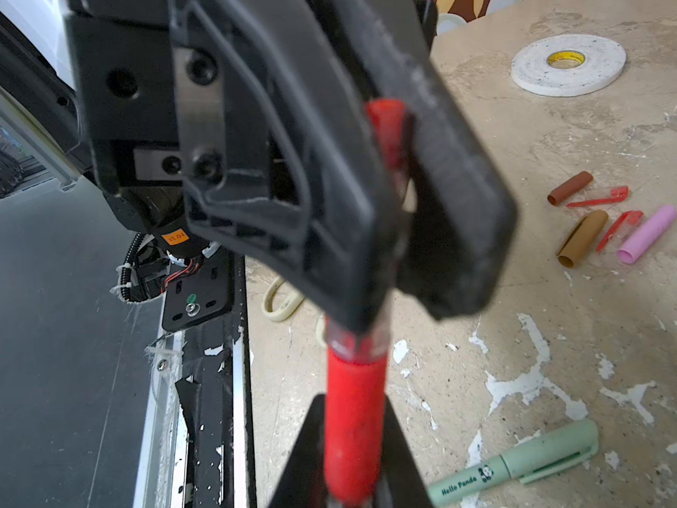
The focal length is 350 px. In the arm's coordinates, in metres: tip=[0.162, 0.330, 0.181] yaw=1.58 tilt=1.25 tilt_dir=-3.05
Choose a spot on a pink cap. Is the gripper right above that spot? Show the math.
Pink cap: pixel (647, 234)
Going straight down, the gripper lands at: (413, 506)
Error right in the picture ~ 0.200 m
Error up in the picture ~ 0.144 m
Picture right, in the arm's axes = (cos(yaw), sin(yaw)) = (cos(1.58), sin(1.58)) = (-0.009, 1.000)
Picture up, in the arm's axes = (-sin(yaw), cos(yaw)) = (-1.000, -0.009)
Move = error right * picture right + error up * picture up = 0.200 * (-0.009, 1.000) + 0.144 * (-1.000, -0.009) = (-0.146, 0.199) m
Target = tip + move = (0.162, 0.330) + (-0.146, 0.199) = (0.016, 0.529) m
Distance to move = sqrt((-0.146)**2 + 0.199**2) = 0.247 m
Lined up (within 0.02 m)? 0.247 >= 0.02, so no
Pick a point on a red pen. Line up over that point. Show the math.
Red pen: pixel (354, 391)
Going straight down, the gripper lands at: (413, 506)
Error right in the picture ~ 0.013 m, ignoring height (the point only appears left of the landing spot because of the viewpoint)
Error up in the picture ~ -0.010 m, ignoring height (the point only appears above the landing spot because of the viewpoint)
Picture right, in the arm's axes = (cos(yaw), sin(yaw)) = (cos(1.58), sin(1.58)) = (-0.009, 1.000)
Picture up, in the arm's axes = (-sin(yaw), cos(yaw)) = (-1.000, -0.009)
Move = error right * picture right + error up * picture up = 0.013 * (-0.009, 1.000) + (-0.010) * (-1.000, -0.009) = (0.010, 0.013) m
Target = tip + move = (0.162, 0.330) + (0.010, 0.013) = (0.172, 0.343) m
Distance to move = sqrt(0.010**2 + 0.013**2) = 0.016 m
Lined up before moving (within 0.02 m)? 0.016 < 0.02, so yes
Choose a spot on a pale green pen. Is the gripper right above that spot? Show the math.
Pale green pen: pixel (470, 479)
Going straight down, the gripper lands at: (413, 506)
Error right in the picture ~ 0.036 m
Error up in the picture ~ 0.009 m
Picture right, in the arm's axes = (cos(yaw), sin(yaw)) = (cos(1.58), sin(1.58)) = (-0.009, 1.000)
Picture up, in the arm's axes = (-sin(yaw), cos(yaw)) = (-1.000, -0.009)
Move = error right * picture right + error up * picture up = 0.036 * (-0.009, 1.000) + 0.009 * (-1.000, -0.009) = (-0.009, 0.036) m
Target = tip + move = (0.162, 0.330) + (-0.009, 0.036) = (0.153, 0.366) m
Distance to move = sqrt((-0.009)**2 + 0.036**2) = 0.037 m
Lined up (within 0.02 m)? 0.037 >= 0.02, so no
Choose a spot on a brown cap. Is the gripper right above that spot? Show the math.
Brown cap: pixel (569, 188)
Going straight down, the gripper lands at: (413, 506)
Error right in the picture ~ 0.173 m
Error up in the picture ~ 0.206 m
Picture right, in the arm's axes = (cos(yaw), sin(yaw)) = (cos(1.58), sin(1.58)) = (-0.009, 1.000)
Picture up, in the arm's axes = (-sin(yaw), cos(yaw)) = (-1.000, -0.009)
Move = error right * picture right + error up * picture up = 0.173 * (-0.009, 1.000) + 0.206 * (-1.000, -0.009) = (-0.208, 0.171) m
Target = tip + move = (0.162, 0.330) + (-0.208, 0.171) = (-0.046, 0.501) m
Distance to move = sqrt((-0.208)**2 + 0.171**2) = 0.269 m
Lined up (within 0.02 m)? 0.269 >= 0.02, so no
